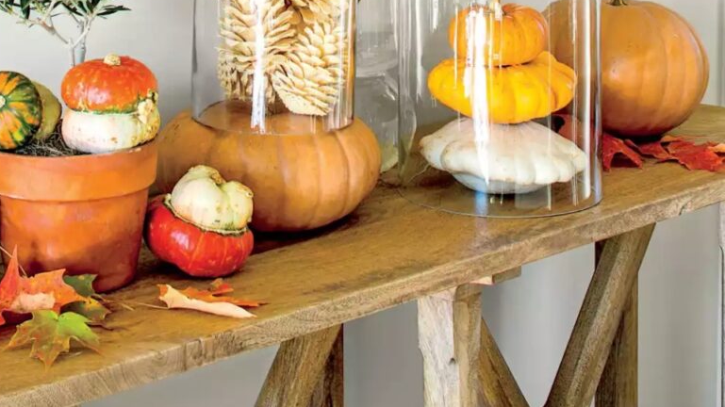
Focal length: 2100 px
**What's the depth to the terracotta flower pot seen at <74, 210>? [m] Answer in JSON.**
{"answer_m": 1.890}

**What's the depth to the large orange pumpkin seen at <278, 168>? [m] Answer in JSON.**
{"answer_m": 2.049}

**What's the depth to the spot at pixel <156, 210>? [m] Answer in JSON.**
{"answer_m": 1.977}

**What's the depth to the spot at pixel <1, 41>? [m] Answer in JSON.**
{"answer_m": 2.165}

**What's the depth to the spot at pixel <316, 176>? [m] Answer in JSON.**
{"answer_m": 2.051}

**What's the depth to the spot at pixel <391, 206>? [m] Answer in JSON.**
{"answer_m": 2.169}

